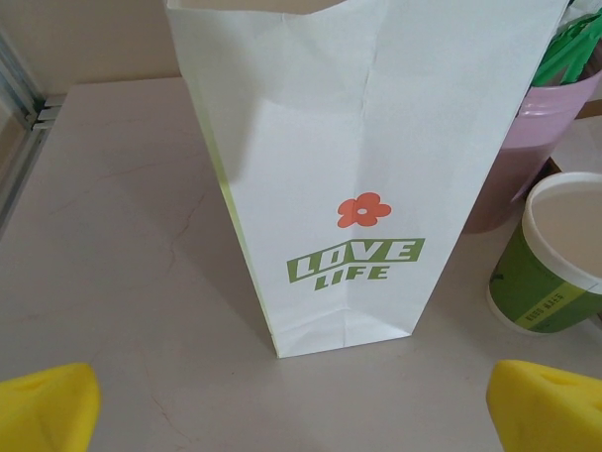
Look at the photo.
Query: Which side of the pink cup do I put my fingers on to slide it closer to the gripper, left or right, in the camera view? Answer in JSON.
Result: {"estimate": "right"}
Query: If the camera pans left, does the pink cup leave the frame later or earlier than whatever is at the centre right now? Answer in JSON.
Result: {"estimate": "earlier"}
